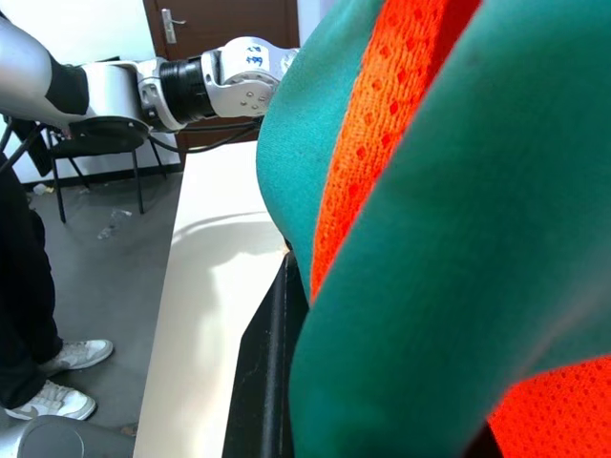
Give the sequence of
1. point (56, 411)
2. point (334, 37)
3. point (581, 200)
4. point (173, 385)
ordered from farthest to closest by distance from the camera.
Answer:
point (56, 411) > point (173, 385) > point (334, 37) > point (581, 200)

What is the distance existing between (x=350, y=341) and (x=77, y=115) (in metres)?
0.339

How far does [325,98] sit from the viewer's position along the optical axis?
7.9 centimetres

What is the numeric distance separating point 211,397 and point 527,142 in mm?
275

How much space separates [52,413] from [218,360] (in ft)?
2.869

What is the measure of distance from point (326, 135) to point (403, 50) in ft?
0.071

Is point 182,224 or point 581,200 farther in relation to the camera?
point 182,224

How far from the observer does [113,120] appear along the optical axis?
1.062 feet

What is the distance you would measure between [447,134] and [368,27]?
0.100ft

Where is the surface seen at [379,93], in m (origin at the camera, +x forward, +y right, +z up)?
(0.062, 0.013, 0.022)

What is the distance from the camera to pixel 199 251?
417 millimetres

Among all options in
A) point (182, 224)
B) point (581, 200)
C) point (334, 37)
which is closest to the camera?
point (581, 200)

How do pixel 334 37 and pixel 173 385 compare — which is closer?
pixel 334 37

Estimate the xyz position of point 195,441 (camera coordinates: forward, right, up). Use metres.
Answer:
(0.243, -0.068, -0.139)

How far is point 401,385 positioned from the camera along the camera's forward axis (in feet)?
0.173

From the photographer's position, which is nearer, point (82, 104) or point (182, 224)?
point (82, 104)

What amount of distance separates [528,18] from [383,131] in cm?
2.4

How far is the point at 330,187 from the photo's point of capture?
0.065 meters

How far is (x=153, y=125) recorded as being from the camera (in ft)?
1.157

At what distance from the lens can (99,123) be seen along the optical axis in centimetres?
32.2

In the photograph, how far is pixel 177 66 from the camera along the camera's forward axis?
0.336 meters

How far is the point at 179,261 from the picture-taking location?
40.4cm

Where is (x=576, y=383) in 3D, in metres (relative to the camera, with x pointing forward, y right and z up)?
(0.081, 0.060, -0.034)
